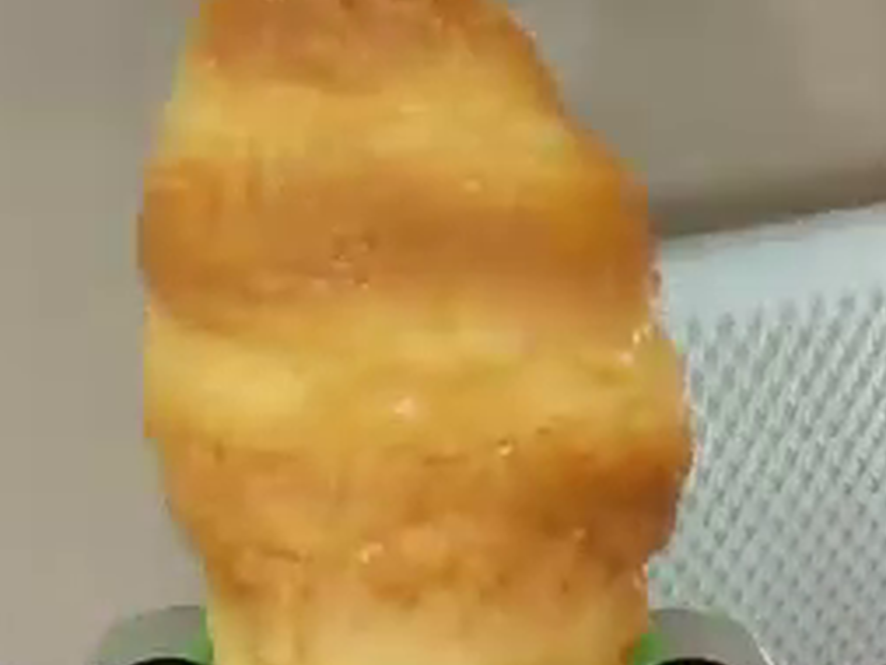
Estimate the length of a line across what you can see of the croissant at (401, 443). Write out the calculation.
Actual span ~ 4.3 cm
Edge pixels: (170, 497), (682, 379)
Span in pixels = sqrt((682 - 170)**2 + (497 - 379)**2) = 525 px
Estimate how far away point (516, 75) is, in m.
0.102
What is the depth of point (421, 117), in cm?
9.7
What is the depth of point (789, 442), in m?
0.322
